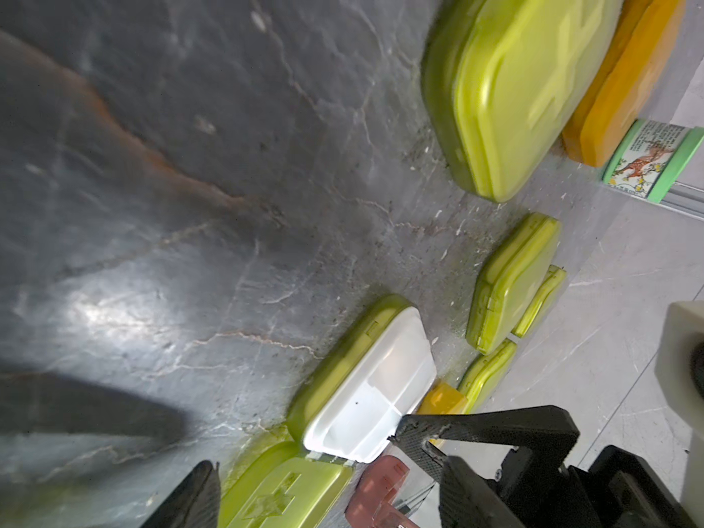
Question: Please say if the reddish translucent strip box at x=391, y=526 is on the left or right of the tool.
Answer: I'm going with right.

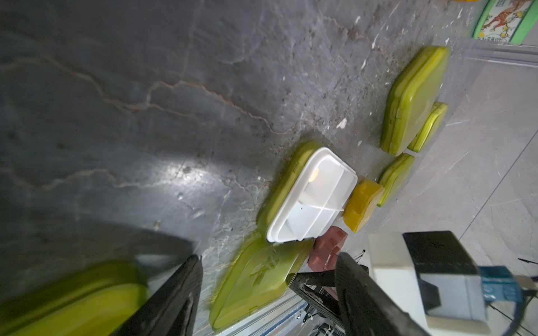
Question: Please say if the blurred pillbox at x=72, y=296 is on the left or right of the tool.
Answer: I'm going with left.

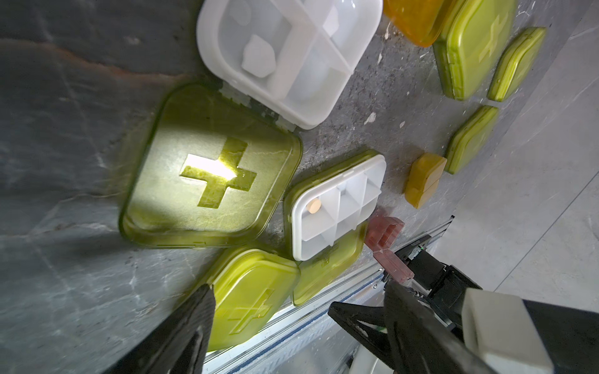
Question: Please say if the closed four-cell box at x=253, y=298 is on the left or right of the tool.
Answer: I'm going with left.

